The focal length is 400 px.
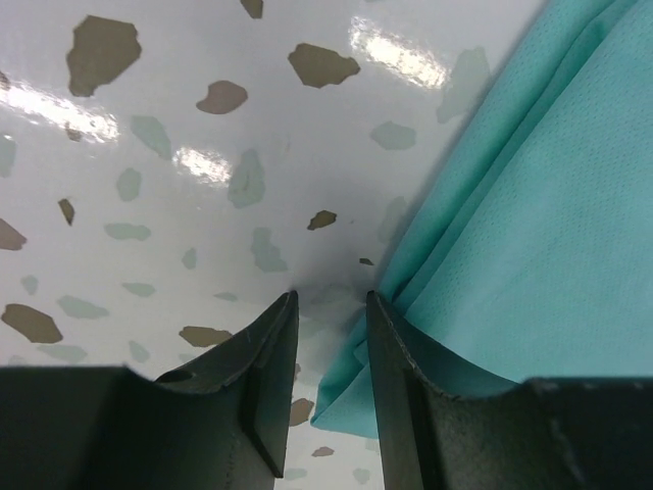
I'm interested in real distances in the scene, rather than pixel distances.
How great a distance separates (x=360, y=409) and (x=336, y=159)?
97 mm

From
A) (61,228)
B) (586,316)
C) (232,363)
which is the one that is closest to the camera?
(232,363)

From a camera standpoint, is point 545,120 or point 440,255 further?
point 440,255

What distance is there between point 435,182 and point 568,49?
0.165 feet

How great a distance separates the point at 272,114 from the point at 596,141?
0.304ft

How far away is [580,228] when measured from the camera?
12.9 cm

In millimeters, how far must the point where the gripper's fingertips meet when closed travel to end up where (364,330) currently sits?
21

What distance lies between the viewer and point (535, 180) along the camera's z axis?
11.4 cm

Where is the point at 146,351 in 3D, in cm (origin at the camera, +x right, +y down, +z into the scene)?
(-7.5, 4.0, 15.8)

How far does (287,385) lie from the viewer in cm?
11.4

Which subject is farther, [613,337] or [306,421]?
[306,421]

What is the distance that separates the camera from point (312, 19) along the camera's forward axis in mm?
104

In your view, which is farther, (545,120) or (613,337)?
(613,337)

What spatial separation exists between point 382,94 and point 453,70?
0.84 inches

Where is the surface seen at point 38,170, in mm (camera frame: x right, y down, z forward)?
(-88, -24, 118)

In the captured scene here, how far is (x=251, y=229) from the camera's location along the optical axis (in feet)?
0.441

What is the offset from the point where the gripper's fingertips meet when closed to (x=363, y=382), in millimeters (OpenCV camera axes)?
(13, 33, 5)

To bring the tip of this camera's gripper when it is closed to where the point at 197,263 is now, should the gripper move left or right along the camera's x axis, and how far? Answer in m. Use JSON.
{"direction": "left", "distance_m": 0.046}

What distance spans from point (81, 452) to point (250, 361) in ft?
0.173

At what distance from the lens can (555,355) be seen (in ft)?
0.520

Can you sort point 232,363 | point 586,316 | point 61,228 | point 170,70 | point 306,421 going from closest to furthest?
point 232,363 → point 170,70 → point 61,228 → point 586,316 → point 306,421

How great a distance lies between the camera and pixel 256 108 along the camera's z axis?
0.115 metres

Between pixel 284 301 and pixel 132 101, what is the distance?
0.239 ft

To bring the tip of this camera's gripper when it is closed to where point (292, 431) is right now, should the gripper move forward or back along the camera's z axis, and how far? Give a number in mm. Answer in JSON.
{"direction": "forward", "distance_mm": 43}

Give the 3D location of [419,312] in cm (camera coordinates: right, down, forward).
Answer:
(2.9, 2.1, 13.5)

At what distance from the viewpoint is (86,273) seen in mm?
137

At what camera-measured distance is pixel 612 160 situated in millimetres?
117
